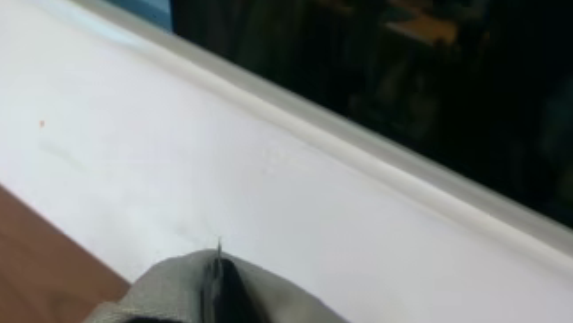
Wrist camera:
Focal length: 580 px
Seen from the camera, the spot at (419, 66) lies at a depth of 0.618 m.
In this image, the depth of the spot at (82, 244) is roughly 0.901 m.
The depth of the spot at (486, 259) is 0.618 m.
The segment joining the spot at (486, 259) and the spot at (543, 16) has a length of 0.241 m.
